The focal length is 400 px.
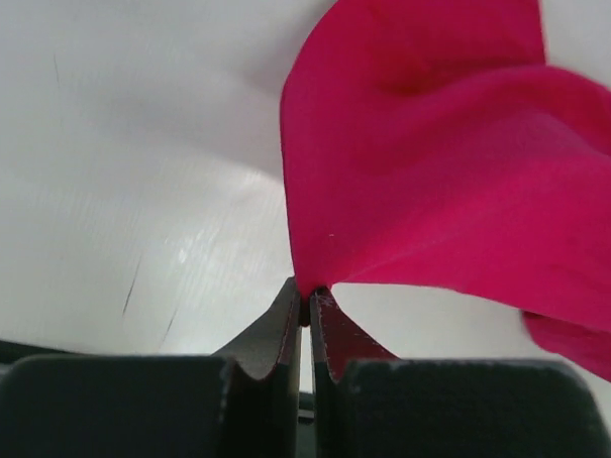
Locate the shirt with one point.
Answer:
(439,172)

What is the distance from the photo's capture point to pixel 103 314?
1.092 ft

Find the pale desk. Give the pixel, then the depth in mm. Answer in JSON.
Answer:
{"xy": [106, 192], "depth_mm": 303}

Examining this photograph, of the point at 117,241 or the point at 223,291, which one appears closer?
the point at 117,241

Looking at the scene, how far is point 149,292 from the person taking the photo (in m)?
0.337

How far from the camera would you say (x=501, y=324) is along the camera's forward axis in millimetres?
460

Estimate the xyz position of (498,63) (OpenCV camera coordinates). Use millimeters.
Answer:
(161, -139, 329)

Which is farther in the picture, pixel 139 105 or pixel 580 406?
pixel 139 105

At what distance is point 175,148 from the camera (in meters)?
0.305

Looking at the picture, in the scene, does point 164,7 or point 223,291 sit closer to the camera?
point 164,7

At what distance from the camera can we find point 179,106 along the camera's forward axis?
0.973ft

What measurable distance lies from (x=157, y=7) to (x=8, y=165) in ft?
0.499

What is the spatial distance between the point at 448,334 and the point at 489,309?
0.181ft

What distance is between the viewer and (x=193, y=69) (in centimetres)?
29.1

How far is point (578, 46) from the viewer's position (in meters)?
0.368

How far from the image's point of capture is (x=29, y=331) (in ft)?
1.056

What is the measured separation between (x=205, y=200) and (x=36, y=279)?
5.71 inches

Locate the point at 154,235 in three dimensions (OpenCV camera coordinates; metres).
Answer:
(-0.123, 0.005, 0.322)

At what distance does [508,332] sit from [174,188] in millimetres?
410
